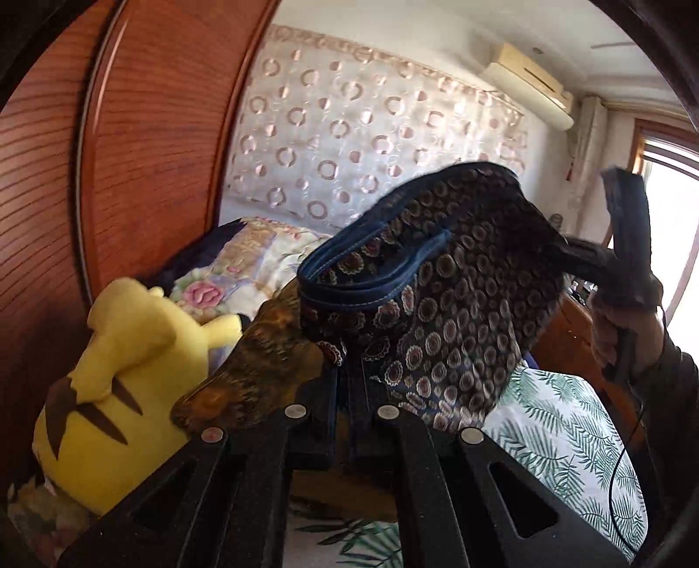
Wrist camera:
- Locate the blue waistband with one point. If it isn't there, say 'not visible'.
- (349, 296)
- Locate a yellow plush toy with one point. If it isn't there, say 'not visible'.
- (126, 367)
